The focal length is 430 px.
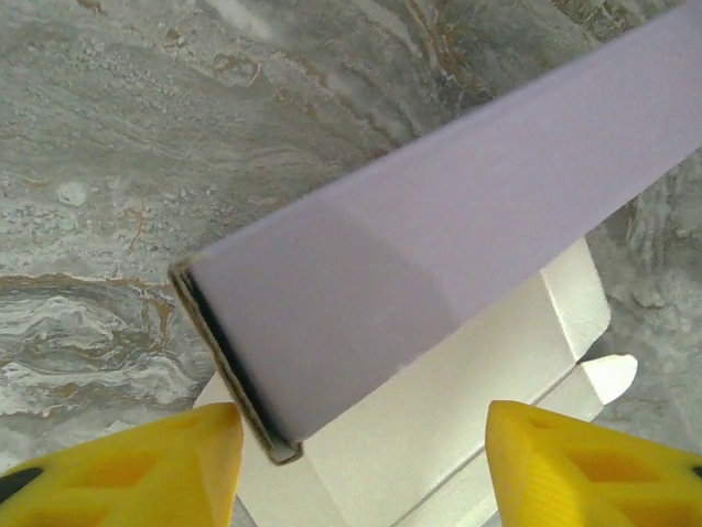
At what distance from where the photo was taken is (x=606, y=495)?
55 millimetres

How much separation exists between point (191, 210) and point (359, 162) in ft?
0.30

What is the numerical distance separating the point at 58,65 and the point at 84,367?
0.13 metres

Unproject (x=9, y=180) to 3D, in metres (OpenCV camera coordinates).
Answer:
(-0.140, -0.034, 0.177)

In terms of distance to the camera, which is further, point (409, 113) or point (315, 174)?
point (409, 113)

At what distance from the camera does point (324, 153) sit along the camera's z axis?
0.23 meters

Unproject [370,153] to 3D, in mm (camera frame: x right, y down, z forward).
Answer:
(11, -60, 238)

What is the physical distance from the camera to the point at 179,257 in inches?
7.95

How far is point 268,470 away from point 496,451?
166mm

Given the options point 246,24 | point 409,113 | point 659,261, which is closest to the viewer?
point 246,24

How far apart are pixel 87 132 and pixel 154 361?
10.5cm

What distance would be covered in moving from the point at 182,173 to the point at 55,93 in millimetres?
59

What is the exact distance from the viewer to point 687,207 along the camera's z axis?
345 millimetres

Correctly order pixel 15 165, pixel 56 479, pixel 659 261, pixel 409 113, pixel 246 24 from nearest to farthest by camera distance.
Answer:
pixel 56 479 < pixel 15 165 < pixel 246 24 < pixel 409 113 < pixel 659 261

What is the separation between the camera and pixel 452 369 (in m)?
0.25

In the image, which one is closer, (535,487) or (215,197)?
(535,487)

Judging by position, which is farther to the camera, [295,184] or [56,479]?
[295,184]

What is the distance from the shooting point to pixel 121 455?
0.232 feet

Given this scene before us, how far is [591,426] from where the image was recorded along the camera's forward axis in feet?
0.25

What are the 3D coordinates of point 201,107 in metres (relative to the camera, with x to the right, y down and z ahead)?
(-0.071, -0.074, 0.205)

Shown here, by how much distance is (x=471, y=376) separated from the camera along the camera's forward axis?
0.26 metres

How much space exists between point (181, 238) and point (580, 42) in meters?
0.29

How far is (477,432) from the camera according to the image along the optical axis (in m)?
0.26
